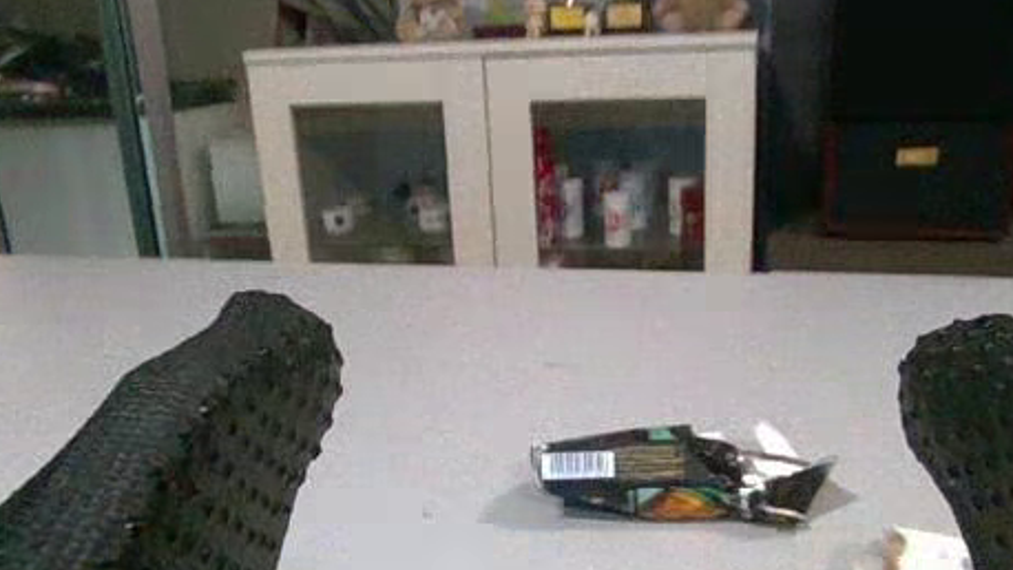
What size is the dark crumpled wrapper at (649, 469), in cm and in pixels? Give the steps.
Real size ≈ 12.1 cm
Edge pixels: (531, 465), (827, 475)
Size in pixels = √((827 − 531)² + (475 − 465)²) = 296 px
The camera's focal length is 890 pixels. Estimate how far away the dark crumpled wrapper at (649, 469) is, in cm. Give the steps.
Depth = focal length × real size ÷ size in pixels = 890 × 12.1 ÷ 296 = 36.4 cm
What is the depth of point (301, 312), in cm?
9.8
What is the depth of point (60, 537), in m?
0.061
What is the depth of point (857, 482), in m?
0.371
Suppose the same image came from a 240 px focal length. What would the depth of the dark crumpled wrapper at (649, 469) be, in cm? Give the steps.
Depth = focal length × real size ÷ size in pixels = 240 × 12.1 ÷ 296 = 9.8 cm
